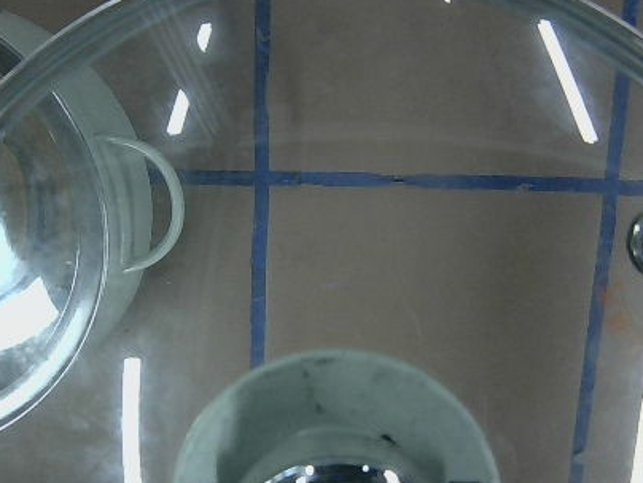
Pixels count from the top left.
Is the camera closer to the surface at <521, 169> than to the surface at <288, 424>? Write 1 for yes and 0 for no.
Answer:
0
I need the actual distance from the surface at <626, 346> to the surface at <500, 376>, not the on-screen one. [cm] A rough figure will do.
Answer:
roughly 9 cm
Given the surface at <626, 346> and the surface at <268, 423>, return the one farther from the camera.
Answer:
the surface at <626, 346>
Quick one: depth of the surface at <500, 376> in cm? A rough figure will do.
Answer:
roughly 53 cm
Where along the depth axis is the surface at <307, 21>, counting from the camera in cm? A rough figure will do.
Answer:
roughly 48 cm
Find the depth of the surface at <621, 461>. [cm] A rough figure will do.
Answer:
roughly 55 cm
